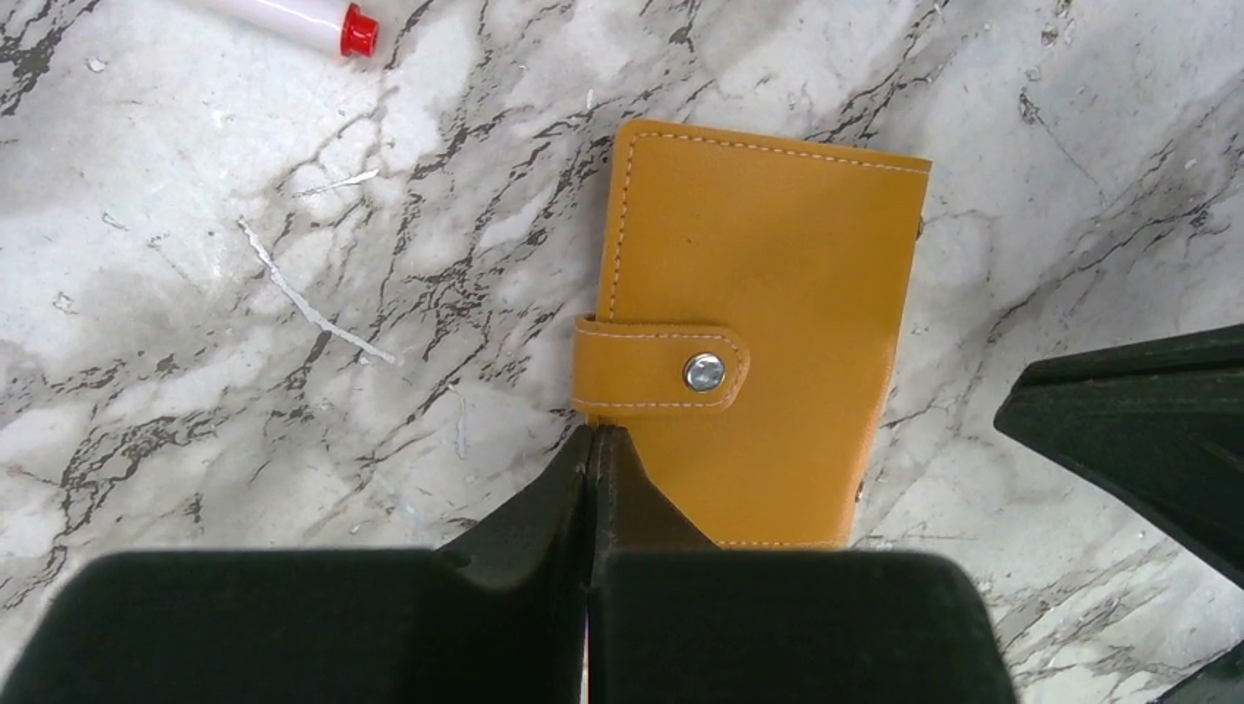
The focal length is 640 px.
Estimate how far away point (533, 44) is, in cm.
13.4
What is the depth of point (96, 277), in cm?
13.0
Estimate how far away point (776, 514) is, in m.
0.167
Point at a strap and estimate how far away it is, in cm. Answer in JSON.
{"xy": [633, 358], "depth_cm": 14.3}
